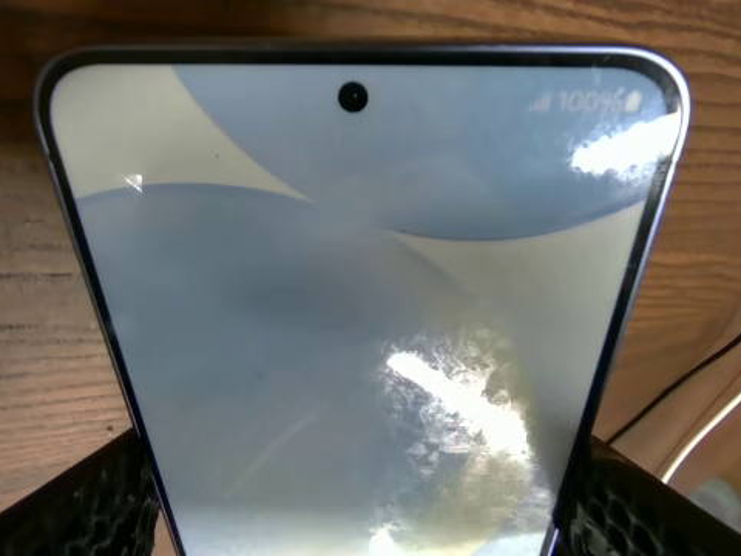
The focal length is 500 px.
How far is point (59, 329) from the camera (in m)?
0.123
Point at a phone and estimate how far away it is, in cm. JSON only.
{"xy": [363, 210], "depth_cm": 6.4}
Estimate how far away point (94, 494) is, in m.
0.070
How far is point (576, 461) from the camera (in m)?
0.086
